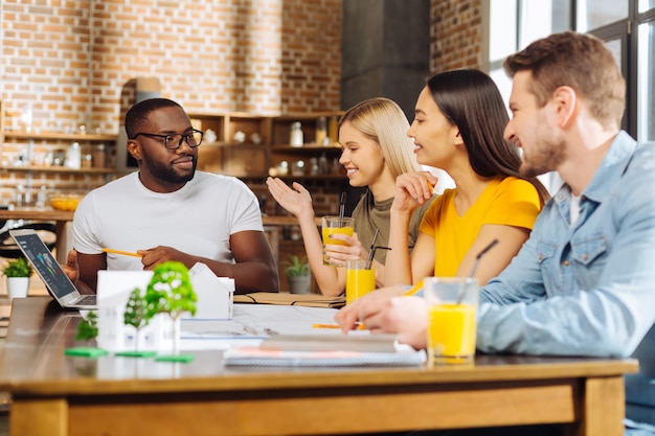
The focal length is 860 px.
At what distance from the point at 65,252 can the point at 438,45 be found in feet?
14.4

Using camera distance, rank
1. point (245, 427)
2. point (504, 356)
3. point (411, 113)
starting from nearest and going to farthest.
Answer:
point (245, 427), point (504, 356), point (411, 113)

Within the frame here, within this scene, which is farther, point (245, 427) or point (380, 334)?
point (380, 334)

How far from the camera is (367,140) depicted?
2.94 metres

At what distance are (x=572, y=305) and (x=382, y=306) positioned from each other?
0.31 metres

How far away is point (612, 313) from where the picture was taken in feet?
4.43

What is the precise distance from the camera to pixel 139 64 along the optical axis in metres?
9.19

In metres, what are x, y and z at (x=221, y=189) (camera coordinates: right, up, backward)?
(-0.39, 0.10, -3.15)

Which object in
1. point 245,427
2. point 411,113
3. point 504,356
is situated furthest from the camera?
point 411,113

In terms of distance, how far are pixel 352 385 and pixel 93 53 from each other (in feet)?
28.2

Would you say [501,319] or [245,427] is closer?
[245,427]

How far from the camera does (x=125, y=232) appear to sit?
9.98 ft

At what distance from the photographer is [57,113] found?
8977mm

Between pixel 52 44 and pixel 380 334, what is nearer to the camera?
pixel 380 334

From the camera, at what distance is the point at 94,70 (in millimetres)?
9117

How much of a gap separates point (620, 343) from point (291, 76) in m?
8.65

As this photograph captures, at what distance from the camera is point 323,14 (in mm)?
9805

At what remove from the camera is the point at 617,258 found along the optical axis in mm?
1425

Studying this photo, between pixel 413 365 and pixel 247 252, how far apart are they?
1.87 m

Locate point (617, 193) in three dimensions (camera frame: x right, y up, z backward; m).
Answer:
(0.52, 0.04, -1.52)

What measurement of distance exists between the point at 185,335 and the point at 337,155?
303 inches

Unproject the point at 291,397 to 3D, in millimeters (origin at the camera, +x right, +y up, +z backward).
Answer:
(-49, -244, -1162)

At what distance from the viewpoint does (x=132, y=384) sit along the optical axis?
3.60ft
